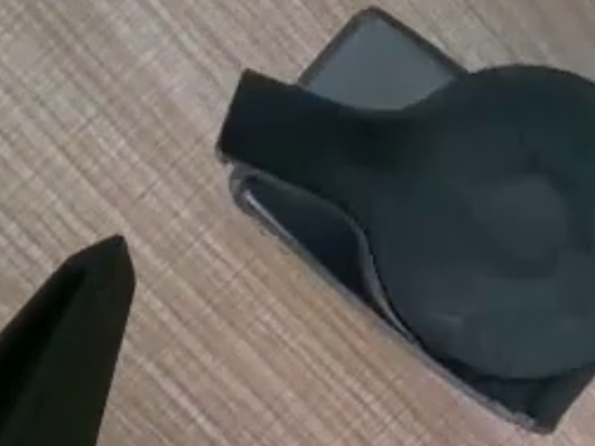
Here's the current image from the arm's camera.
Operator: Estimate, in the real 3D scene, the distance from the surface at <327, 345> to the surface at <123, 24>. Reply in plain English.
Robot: approx 10.3 cm
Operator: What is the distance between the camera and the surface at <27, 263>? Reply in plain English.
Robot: Close to 21.6 cm.
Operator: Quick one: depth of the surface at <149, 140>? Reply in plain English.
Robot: 21.8 cm from the camera.
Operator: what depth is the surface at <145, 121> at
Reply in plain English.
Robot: Roughly 21.8 cm from the viewpoint.
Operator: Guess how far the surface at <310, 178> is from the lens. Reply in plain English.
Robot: Roughly 10.8 cm from the viewpoint.
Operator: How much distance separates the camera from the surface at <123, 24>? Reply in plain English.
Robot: 22.0 cm or so.
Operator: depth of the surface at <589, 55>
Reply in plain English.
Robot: The camera is 22.1 cm from the surface at <589, 55>.
